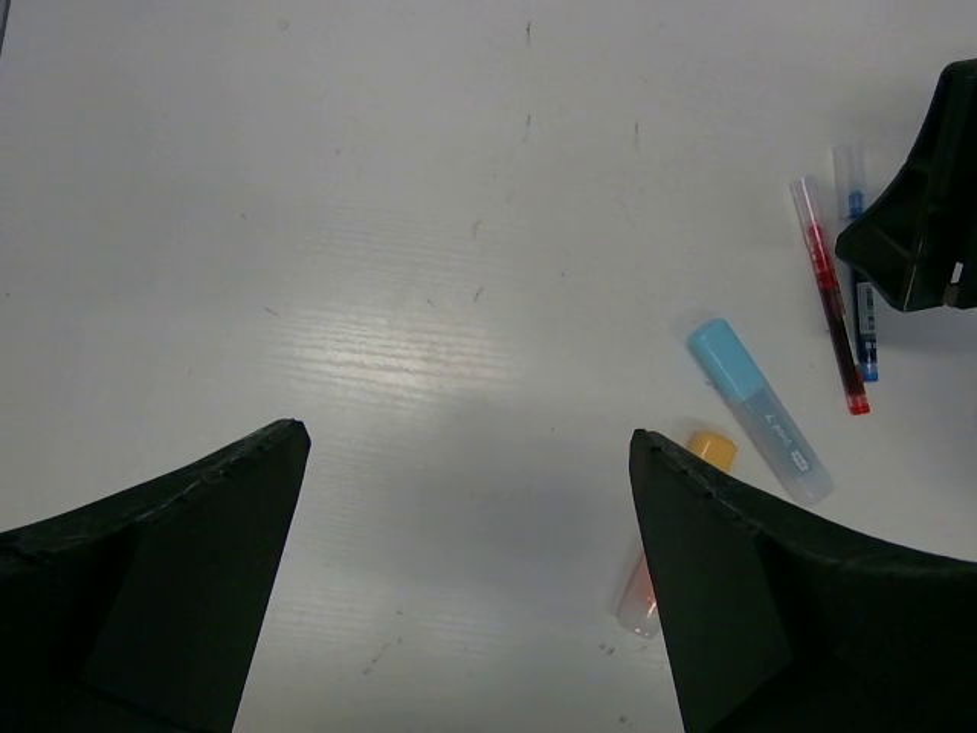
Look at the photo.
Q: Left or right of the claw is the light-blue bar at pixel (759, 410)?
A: right
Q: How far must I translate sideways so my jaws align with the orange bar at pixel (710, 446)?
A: 0.127 metres right
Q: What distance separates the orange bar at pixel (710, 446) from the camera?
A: about 0.328 metres
